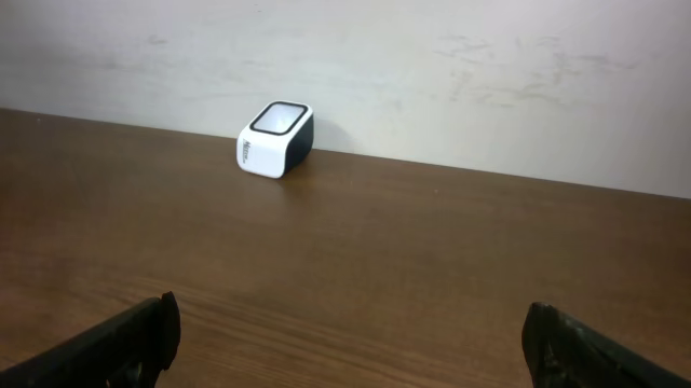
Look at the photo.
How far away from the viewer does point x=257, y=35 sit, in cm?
59.1 cm
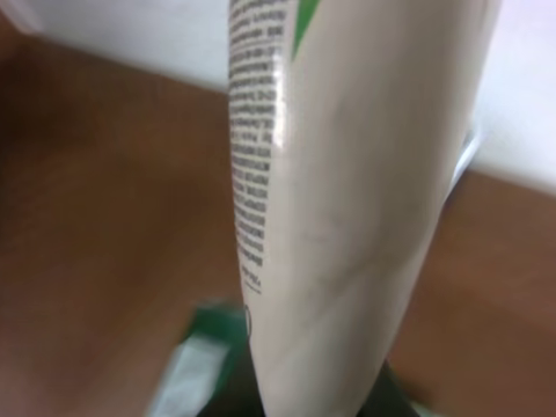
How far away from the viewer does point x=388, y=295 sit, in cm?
6.9 cm
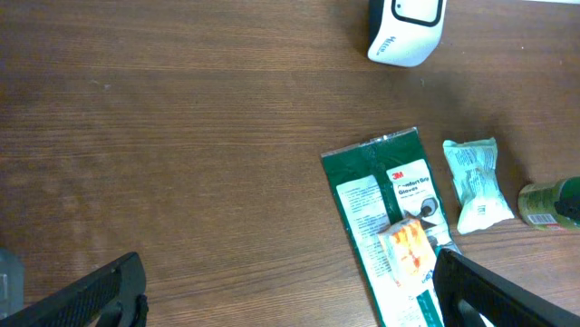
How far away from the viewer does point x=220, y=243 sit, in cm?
33.0 cm
